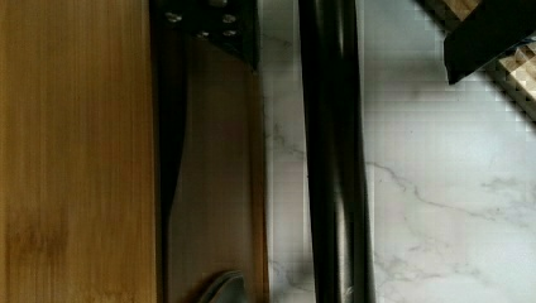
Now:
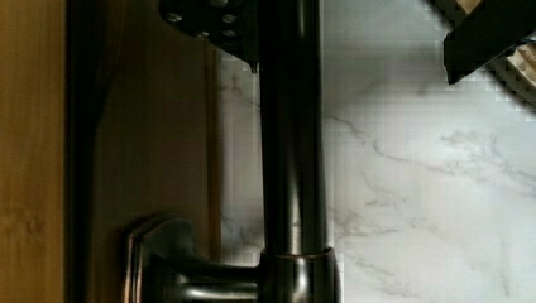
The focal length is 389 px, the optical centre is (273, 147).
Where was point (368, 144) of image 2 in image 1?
[409, 190]
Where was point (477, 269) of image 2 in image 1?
out of view
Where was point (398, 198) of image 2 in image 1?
[441, 244]
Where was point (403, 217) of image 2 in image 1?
[446, 262]
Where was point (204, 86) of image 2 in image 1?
[251, 139]
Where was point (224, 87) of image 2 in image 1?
[267, 136]
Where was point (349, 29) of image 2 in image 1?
[387, 80]
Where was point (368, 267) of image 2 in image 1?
out of view
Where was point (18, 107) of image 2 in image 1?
[114, 202]
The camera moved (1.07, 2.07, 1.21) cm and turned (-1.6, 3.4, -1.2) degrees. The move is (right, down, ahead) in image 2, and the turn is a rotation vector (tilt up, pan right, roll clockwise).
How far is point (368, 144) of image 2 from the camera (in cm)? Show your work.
Match in image 1: (409, 190)
Lens distortion: small
With the camera's turn undone = (409, 190) rotated by (1.6, -3.4, 1.2) degrees = (382, 181)
Parallax in y = 181 - 144 = 37 px
Pixels from centre = 181 - 147 = 34 px
Depth = (focal length * move down - pixels from centre * move ahead) / parallax = (389 * 2.07 - 34 * 1.21) / 37 = (805.23 - 41.14) / 37 = 764.09 / 37 = 20.7 cm
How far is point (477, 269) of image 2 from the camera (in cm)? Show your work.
Match in image 1: out of view, so can't triangulate
Estimated depth: about 19.4 cm
